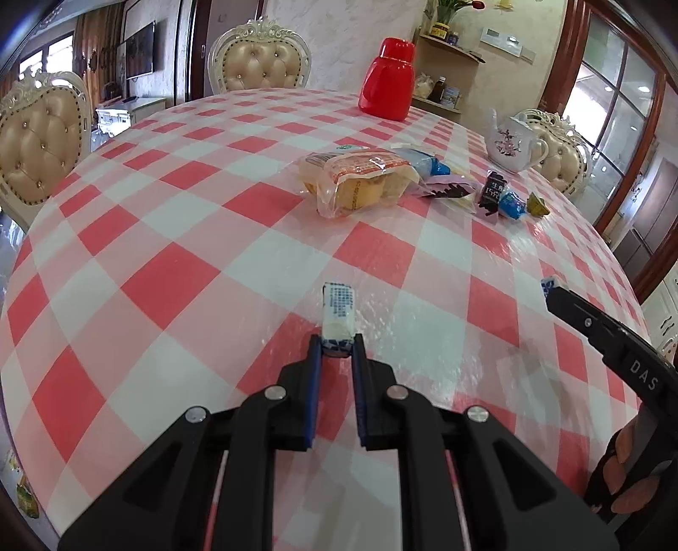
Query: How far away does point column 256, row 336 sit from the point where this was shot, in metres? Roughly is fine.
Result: Seen from the camera, point column 256, row 336 lies at a depth of 0.14 metres.
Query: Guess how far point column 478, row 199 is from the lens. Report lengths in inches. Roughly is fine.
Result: Measured from the camera, point column 478, row 199 is 12 inches away.
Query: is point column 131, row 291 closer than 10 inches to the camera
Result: Yes.
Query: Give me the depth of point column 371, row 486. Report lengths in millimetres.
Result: The z-distance from the camera to point column 371, row 486 is 96 millimetres.
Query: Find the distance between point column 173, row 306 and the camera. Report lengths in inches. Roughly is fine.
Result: The camera is separated from point column 173, row 306 by 5 inches.
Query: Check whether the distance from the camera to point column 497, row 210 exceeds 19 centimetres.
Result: Yes.
